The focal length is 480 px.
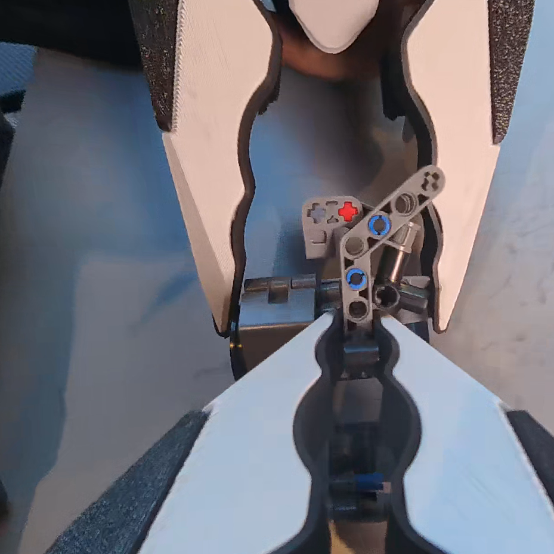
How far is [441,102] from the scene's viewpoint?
14.4 centimetres

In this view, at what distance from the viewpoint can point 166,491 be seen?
0.08 meters

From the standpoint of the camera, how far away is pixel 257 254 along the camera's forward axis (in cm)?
22.0

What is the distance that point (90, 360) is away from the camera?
0.23m

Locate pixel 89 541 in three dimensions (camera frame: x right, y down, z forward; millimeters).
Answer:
(-27, 39, 70)

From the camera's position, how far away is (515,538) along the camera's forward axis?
0.194ft

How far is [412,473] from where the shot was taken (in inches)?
2.89

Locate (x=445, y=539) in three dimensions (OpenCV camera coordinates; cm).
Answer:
(2.4, 3.8, 6.1)

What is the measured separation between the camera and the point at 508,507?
6.4cm

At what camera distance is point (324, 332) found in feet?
0.40

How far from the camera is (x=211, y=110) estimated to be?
14.9 cm

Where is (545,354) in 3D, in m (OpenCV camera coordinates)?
(0.099, 0.028, 0.159)
